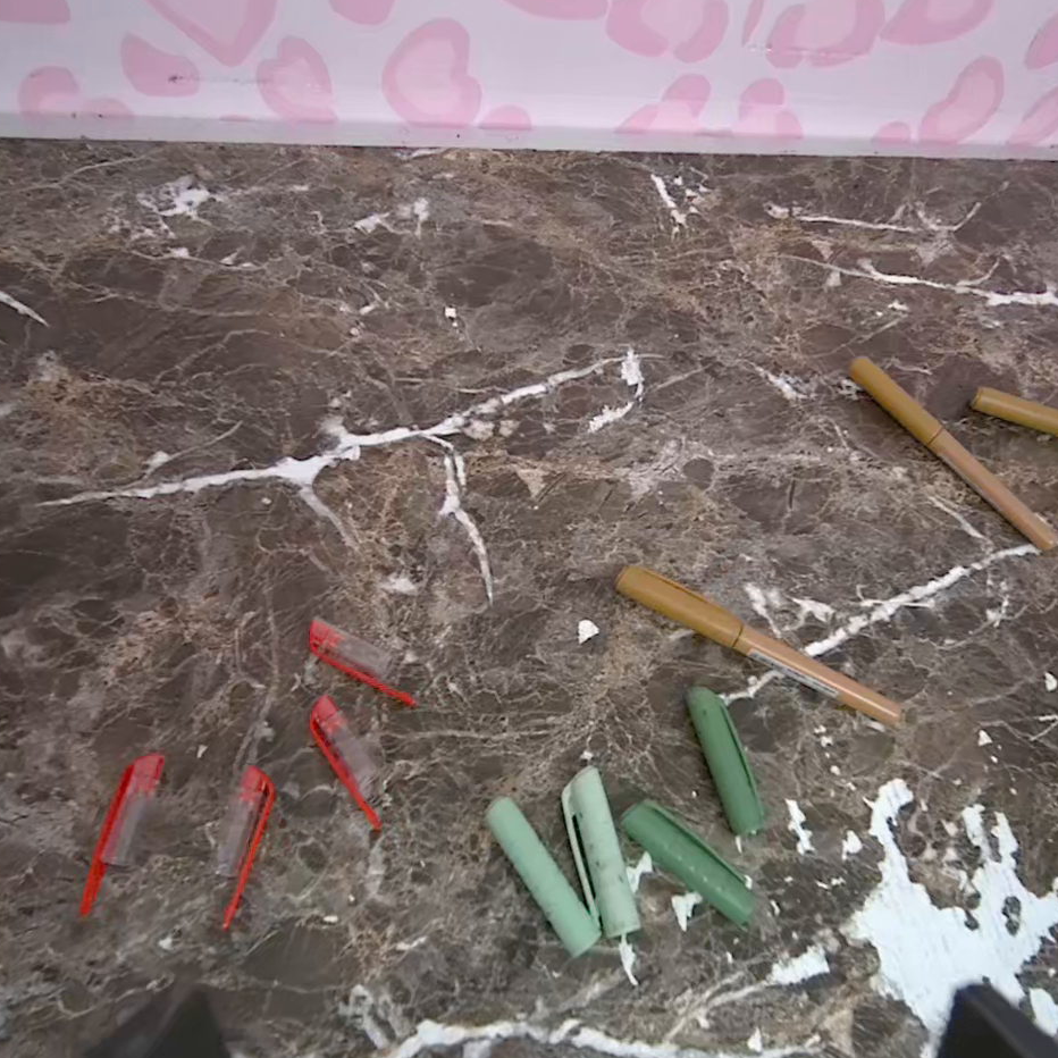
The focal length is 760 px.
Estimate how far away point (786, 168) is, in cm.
49.4
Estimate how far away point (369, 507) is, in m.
0.34
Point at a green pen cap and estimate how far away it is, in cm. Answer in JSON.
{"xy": [656, 831], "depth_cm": 29.6}
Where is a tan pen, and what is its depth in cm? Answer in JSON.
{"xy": [868, 372], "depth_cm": 41.8}
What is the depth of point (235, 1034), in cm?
25.2
